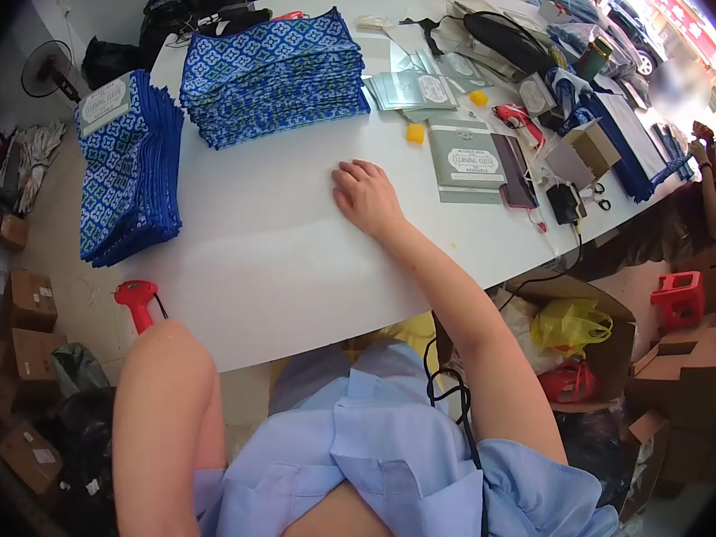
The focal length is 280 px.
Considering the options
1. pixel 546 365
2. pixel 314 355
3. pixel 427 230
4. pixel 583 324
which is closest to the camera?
pixel 427 230

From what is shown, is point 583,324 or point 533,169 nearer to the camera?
point 533,169

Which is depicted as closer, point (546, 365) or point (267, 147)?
point (267, 147)

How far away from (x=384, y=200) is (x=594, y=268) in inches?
58.26

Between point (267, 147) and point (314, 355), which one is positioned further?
point (314, 355)

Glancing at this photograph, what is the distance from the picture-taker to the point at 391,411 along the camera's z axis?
242 mm

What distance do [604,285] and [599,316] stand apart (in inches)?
18.30

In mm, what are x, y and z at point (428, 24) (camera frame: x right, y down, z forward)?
(201, -693, 533)

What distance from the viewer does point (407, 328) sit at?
1.815 feet

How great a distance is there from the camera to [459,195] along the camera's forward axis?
443 millimetres

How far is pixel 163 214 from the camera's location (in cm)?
33.0

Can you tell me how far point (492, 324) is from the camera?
0.285 meters

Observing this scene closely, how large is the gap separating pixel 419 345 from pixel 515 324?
2.180 feet

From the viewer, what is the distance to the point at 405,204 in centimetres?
43.7

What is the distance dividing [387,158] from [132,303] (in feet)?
1.700

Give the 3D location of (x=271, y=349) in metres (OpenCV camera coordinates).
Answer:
(-0.128, 0.122, 0.385)

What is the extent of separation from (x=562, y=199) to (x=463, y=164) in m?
0.217

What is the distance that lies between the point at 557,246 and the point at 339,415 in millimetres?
480

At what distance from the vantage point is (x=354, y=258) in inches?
15.63

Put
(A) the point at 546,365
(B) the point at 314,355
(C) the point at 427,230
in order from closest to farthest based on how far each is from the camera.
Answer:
(C) the point at 427,230
(B) the point at 314,355
(A) the point at 546,365

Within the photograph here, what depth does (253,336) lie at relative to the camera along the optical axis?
0.384 m

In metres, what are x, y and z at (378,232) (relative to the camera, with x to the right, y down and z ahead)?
(0.029, -0.052, 0.390)

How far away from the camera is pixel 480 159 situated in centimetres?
44.4
